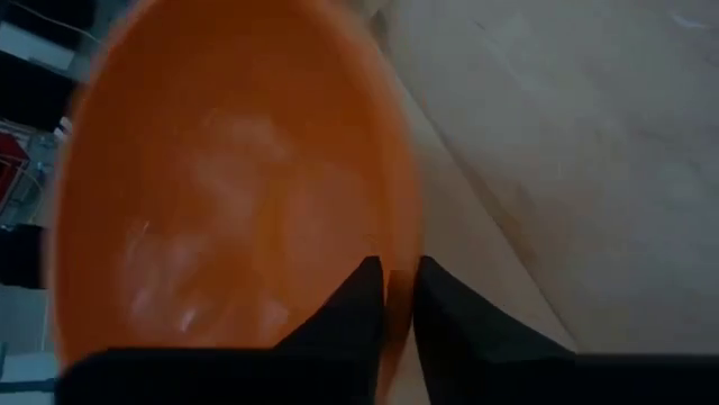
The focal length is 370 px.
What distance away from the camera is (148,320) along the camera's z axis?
165 millimetres

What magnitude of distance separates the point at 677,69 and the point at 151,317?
0.791 ft

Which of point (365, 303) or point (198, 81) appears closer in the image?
point (365, 303)

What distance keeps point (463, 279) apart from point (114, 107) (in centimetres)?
18.1

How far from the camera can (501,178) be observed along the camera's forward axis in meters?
0.169

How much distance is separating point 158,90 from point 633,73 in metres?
0.206

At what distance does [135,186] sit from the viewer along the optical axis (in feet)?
0.585

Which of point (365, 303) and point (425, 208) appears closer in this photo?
point (365, 303)

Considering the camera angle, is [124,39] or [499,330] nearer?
[499,330]

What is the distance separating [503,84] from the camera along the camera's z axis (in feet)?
0.582

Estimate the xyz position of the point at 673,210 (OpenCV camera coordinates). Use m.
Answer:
(0.111, 0.002, 0.129)

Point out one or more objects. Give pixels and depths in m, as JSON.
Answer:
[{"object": "orange bowl", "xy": [225, 225], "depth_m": 0.175}]

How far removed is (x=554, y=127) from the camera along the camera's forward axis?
15.9 cm

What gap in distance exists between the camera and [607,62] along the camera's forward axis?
0.151m

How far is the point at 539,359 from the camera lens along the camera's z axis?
43mm

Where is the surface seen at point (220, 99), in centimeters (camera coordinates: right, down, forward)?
(-6.7, -4.9, 17.2)

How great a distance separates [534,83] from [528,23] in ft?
0.108

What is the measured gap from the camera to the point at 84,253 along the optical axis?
0.166 m
